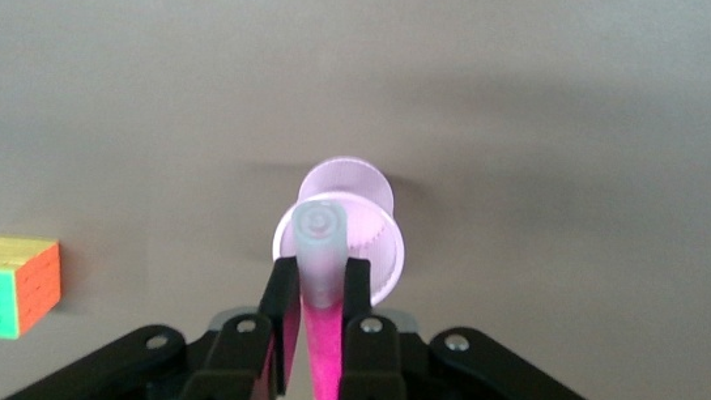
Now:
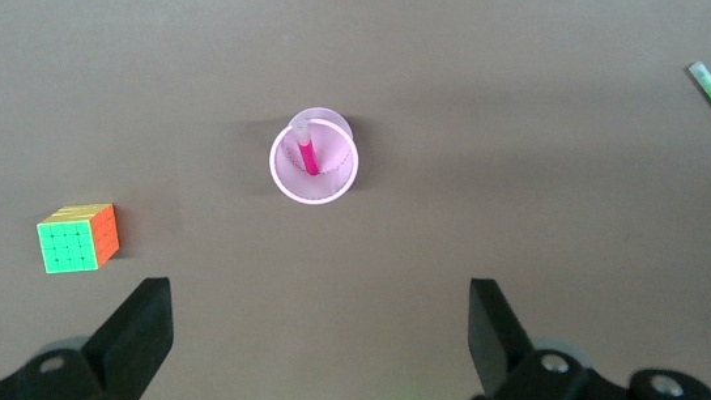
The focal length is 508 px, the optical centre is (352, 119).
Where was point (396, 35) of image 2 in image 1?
[480, 74]
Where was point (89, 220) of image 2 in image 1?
[15, 271]
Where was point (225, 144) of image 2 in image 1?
[219, 187]
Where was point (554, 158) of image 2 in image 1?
[668, 272]
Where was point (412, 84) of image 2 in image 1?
[490, 144]
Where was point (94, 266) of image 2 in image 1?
[14, 332]
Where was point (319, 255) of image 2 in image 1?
hidden
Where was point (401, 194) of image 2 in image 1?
[449, 287]
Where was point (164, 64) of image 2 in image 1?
[148, 66]
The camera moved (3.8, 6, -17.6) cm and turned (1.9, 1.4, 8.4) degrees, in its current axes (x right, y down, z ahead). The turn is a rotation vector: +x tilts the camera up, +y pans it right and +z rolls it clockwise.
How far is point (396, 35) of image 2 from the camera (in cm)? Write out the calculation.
Match in image 1: (480, 74)
Lens distortion: small
Without the rotation = (480, 74) rotated by (-1.9, -1.4, -8.4) degrees = (460, 74)
Parallax in x = 460 - 396 = 64 px
Pixels from centre = 460 - 352 = 108 px
Depth = (focal length · move right - pixels from centre · move ahead) / parallax = (508 · 3.8 - 108 · (-17.6)) / 64 = (1930.4 - (-1900.8)) / 64 = 3831.2 / 64 = 59.9 cm
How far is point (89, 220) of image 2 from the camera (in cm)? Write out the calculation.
Match in image 1: (15, 271)
Lens distortion: small
Without the rotation = (15, 271) rotated by (-1.9, -1.4, -8.4) degrees = (21, 342)
Parallax in y = 342 - 220 = 122 px
Pixels from centre = 342 - 119 = 223 px
Depth = (focal length · move down - pixels from centre · move ahead) / parallax = (508 · 6 - 223 · (-17.6)) / 122 = (3048 - (-3924.8)) / 122 = 6972.8 / 122 = 57.2 cm
